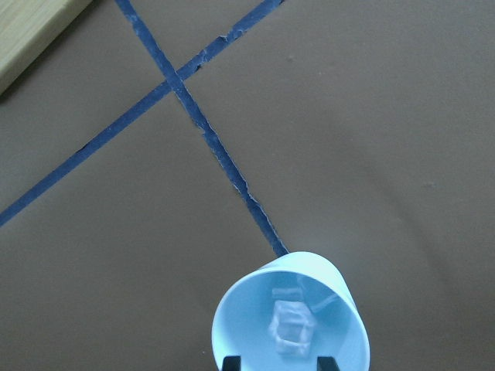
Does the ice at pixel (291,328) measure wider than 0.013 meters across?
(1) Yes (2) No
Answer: 1
